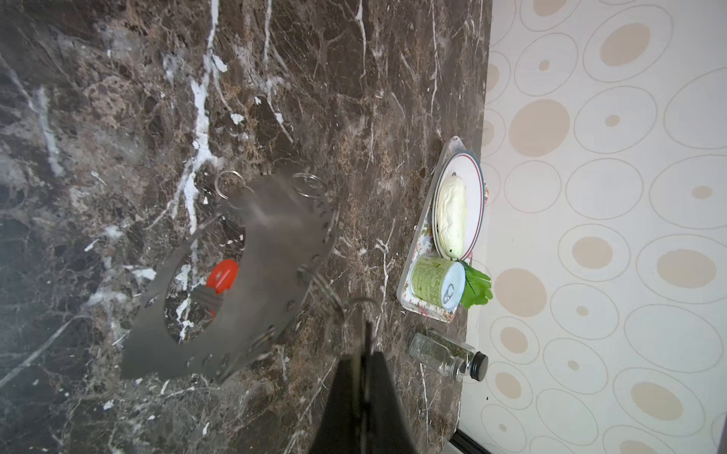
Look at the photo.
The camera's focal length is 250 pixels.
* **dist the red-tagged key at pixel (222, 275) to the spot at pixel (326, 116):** 185 millimeters
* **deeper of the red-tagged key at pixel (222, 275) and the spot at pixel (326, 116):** the spot at pixel (326, 116)
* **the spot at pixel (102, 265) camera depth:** 174 millimeters
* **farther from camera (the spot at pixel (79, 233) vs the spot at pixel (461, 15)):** the spot at pixel (461, 15)
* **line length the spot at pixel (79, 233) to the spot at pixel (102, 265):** 24 millimeters
